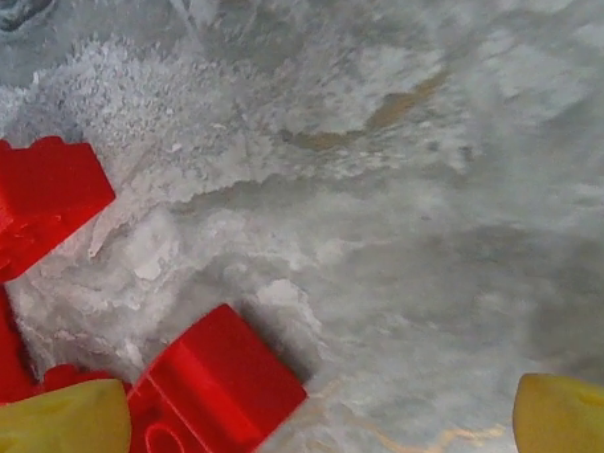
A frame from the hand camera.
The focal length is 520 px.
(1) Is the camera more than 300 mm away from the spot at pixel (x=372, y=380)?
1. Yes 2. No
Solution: 2
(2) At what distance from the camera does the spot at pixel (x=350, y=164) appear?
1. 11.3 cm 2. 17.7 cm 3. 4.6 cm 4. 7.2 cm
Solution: 1
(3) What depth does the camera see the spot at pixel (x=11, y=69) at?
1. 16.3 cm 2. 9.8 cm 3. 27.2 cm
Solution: 1
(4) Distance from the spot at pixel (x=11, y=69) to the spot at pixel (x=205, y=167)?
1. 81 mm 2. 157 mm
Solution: 1
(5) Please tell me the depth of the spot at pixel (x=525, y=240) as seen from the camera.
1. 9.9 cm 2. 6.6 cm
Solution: 1
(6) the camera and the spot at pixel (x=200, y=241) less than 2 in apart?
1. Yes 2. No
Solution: 2
